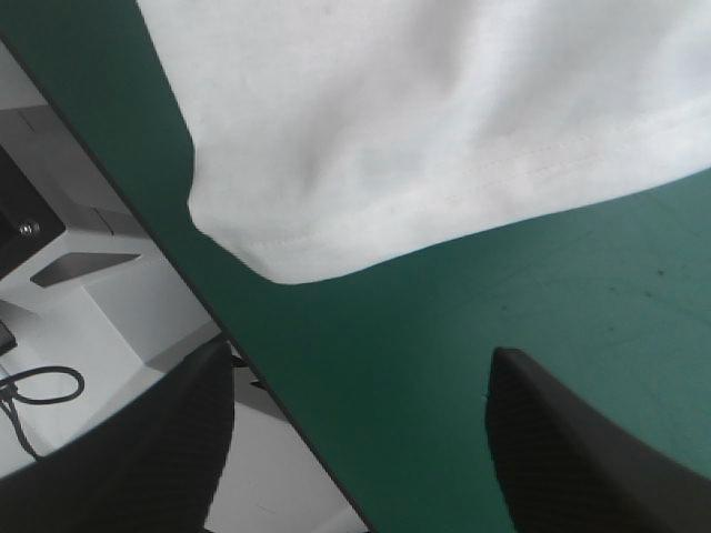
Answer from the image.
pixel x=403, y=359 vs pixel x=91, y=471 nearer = pixel x=91, y=471
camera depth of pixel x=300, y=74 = 0.179 meters
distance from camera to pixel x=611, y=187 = 0.172 meters
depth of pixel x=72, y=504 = 0.063 meters
